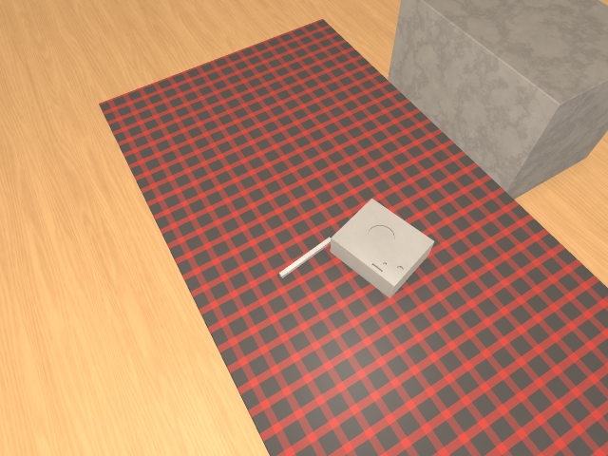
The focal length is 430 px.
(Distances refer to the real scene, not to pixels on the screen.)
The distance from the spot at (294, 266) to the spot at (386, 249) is 167 mm.
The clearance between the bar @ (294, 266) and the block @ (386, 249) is 11 mm.
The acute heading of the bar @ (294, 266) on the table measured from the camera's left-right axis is 39°.
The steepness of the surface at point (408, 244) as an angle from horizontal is 0°.
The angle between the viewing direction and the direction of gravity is 32°.
